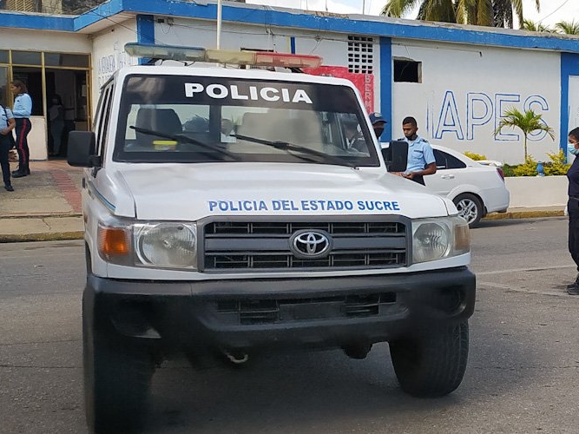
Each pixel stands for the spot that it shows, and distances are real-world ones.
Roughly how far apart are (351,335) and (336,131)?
5.80ft

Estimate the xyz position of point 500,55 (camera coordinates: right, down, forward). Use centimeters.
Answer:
(578, -443, 2125)

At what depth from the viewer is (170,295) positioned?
3468 mm

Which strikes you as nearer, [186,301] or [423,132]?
[186,301]

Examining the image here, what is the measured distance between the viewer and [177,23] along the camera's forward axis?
17.3 meters

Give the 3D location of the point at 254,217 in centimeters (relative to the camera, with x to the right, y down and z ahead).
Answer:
(-16, 0, 357)

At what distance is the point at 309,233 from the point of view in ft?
12.0

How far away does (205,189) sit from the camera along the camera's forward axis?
3.77 metres

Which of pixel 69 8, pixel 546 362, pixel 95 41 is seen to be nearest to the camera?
pixel 546 362

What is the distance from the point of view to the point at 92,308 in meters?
3.52

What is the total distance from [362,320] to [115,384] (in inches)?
47.5

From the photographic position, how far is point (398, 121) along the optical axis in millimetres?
19955

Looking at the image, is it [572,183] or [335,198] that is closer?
[335,198]

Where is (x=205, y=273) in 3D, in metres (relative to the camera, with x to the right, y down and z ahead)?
(-0.38, 0.26, 3.55)

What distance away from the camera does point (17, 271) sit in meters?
8.90

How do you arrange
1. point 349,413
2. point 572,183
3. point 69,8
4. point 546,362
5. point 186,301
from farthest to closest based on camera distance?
point 69,8
point 572,183
point 546,362
point 349,413
point 186,301

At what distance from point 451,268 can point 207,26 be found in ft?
48.3

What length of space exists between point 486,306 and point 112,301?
4.33 m

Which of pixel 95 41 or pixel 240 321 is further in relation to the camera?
pixel 95 41

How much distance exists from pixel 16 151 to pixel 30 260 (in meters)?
9.04

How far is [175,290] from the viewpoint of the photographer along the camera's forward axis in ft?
11.5

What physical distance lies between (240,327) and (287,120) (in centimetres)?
182

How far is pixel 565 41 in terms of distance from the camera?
2185 cm
